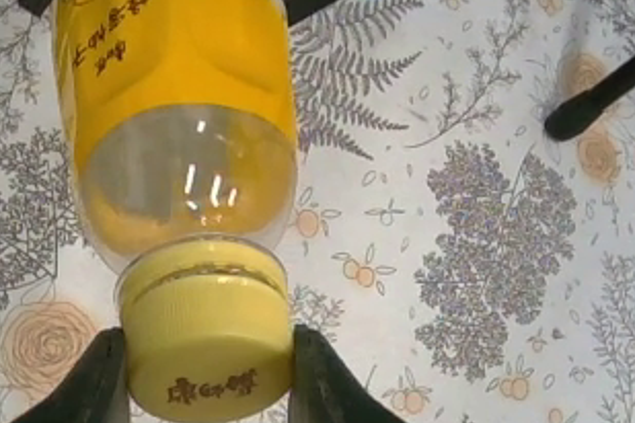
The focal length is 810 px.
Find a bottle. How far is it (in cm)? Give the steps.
Pixel: (169, 11)
Endpoints: (64, 121), (292, 93)
Size in the image = √((292 − 64)² + (121 − 93)²) = 230 px
True size ≈ 4.9 cm
Depth = focal length × true size ÷ size in the image = 810 × 4.9 ÷ 230 = 17.3 cm
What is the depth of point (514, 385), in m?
0.388
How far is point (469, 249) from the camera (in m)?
0.397
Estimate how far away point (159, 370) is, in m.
0.133
